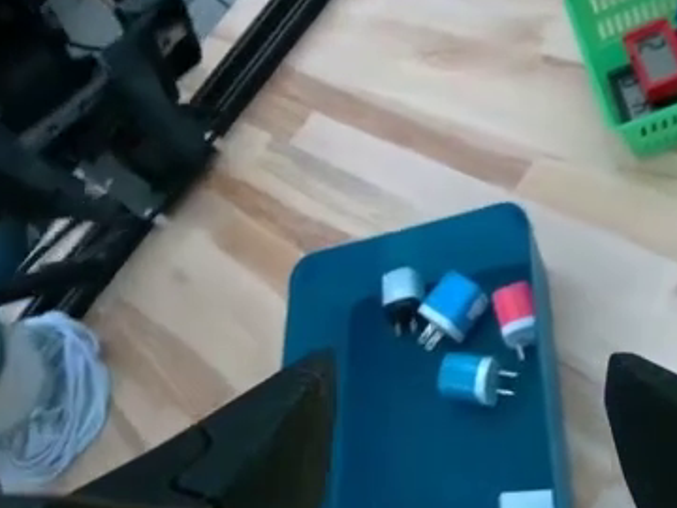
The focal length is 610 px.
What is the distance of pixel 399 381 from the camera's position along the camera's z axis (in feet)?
1.493

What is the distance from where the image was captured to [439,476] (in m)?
0.403

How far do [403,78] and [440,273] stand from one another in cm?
24.3

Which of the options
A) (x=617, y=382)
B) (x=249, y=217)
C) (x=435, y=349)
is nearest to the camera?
(x=617, y=382)

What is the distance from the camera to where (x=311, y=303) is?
18.79 inches

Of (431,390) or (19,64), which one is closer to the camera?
(19,64)

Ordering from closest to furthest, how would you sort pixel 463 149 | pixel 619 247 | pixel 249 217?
pixel 619 247 → pixel 463 149 → pixel 249 217

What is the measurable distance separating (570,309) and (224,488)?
1.272 feet

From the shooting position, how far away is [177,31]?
0.388 m

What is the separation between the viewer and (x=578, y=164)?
457 millimetres

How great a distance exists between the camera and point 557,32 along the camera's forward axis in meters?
0.530

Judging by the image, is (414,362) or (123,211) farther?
(123,211)

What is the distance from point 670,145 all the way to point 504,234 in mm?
138

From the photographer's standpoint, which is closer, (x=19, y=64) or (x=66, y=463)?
(x=19, y=64)

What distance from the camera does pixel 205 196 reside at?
27.43 inches

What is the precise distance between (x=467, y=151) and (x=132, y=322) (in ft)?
1.267

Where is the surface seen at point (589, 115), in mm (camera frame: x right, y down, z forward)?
(202, -111, 472)

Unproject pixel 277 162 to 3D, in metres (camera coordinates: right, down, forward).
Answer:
(-0.061, -0.095, 0.658)

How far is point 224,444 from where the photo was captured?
0.234 ft

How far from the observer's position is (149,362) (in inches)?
24.37

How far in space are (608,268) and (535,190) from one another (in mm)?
91

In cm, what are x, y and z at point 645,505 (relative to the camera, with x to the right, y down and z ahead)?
(4.6, 3.8, 8.5)

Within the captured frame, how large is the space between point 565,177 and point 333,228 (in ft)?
0.699
